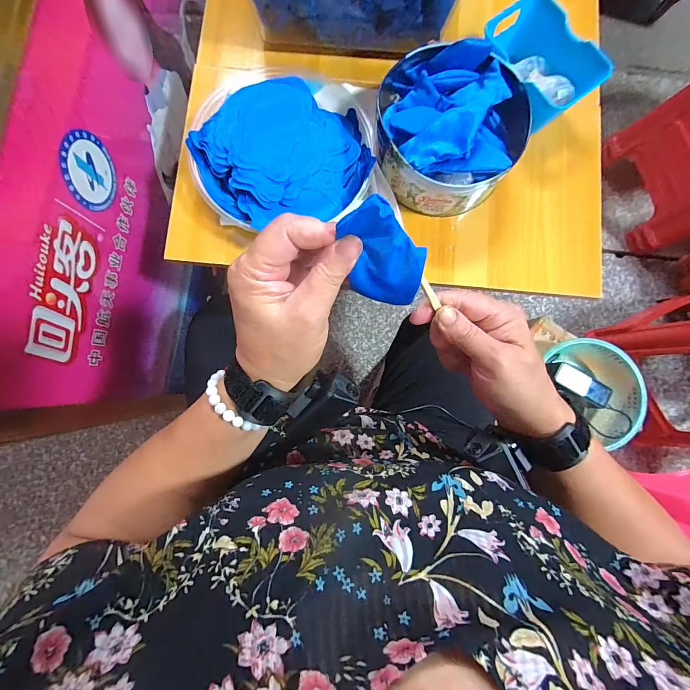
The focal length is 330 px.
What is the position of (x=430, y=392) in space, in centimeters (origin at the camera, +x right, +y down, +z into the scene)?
(13.1, 7.3, 50.8)

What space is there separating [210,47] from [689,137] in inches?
39.96

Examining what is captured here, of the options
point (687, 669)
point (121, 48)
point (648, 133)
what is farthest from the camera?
point (648, 133)

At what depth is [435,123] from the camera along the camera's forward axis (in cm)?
39.4

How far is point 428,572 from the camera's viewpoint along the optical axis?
0.614 ft

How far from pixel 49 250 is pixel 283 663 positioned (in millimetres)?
456

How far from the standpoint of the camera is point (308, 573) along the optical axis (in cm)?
16.8

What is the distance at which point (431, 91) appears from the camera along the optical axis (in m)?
0.407

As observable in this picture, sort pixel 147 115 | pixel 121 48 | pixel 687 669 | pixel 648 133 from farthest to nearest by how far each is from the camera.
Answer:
pixel 648 133 > pixel 147 115 > pixel 121 48 > pixel 687 669

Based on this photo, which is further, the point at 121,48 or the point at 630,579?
the point at 121,48

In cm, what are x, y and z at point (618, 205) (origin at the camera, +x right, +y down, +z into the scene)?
(78.8, -40.2, 95.5)

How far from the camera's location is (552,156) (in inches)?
18.89

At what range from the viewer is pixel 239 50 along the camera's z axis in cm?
48.4

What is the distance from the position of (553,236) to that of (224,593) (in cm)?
53.9

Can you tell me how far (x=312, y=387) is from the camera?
0.257m

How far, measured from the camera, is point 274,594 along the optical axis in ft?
0.533

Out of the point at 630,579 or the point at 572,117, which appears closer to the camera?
the point at 630,579

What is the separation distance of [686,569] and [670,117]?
3.335 ft

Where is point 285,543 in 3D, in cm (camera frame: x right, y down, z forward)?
(-3.3, 11.1, 18.5)

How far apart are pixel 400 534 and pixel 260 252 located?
19.2 cm

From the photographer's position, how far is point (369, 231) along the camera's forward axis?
0.652 feet

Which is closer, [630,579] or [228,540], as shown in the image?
[228,540]

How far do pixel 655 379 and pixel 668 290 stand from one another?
268 mm
